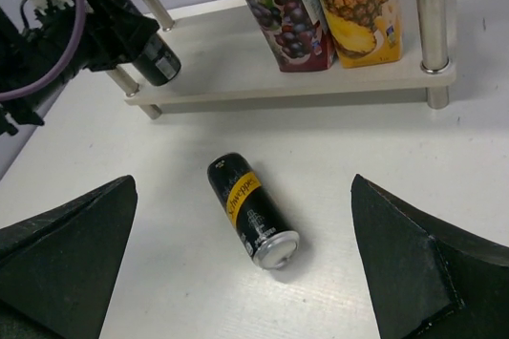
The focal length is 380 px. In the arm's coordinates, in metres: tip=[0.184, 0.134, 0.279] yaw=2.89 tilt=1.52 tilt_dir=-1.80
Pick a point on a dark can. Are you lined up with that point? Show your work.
Dark can: pixel (269, 242)
Where the gripper would land if it went straight down: (373, 322)
Offset right in the picture ≈ -0.083 m
Offset up in the picture ≈ 0.074 m
Picture right, in the arm's axes = (cos(yaw), sin(yaw)) = (cos(2.89), sin(2.89)) = (-0.969, 0.249)
Picture up, in the arm's axes = (-sin(yaw), cos(yaw)) = (-0.249, -0.969)
Move = offset right · picture right + offset up · picture up = -0.083 · (-0.969, 0.249) + 0.074 · (-0.249, -0.969) = (0.062, -0.092) m
Target = tip + move = (0.184, 0.134) + (0.062, -0.092) = (0.246, 0.042) m
Length of the move = √(0.062² + (-0.092)²) = 0.111 m
Lined up (within 0.02 m)? 0.111 ≥ 0.02, so no
